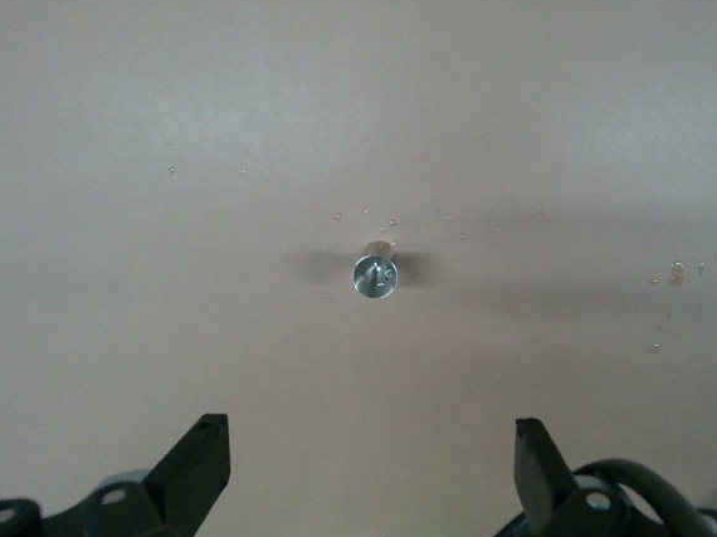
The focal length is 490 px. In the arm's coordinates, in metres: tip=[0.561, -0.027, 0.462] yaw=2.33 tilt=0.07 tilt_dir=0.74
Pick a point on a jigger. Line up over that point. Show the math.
Jigger: pixel (375, 276)
Where the gripper would land: (396, 249)
Error right in the picture ≈ -0.021 m
Error up in the picture ≈ -0.013 m
Picture right, in the arm's axes = (cos(yaw), sin(yaw)) = (cos(2.33), sin(2.33)) = (-0.688, 0.725)
Picture up, in the arm's axes = (-sin(yaw), cos(yaw)) = (-0.725, -0.688)
Move = error right × picture right + error up × picture up = -0.021 × (-0.688, 0.725) + (-0.013) × (-0.725, -0.688) = (0.024, -0.006) m
Target = tip + move = (0.561, -0.027) + (0.024, -0.006) = (0.585, -0.033) m
Distance to move = √(0.024² + (-0.006)²) = 0.025 m
Already lined up (within 0.02 m)? 0.025 ≥ 0.02, so no
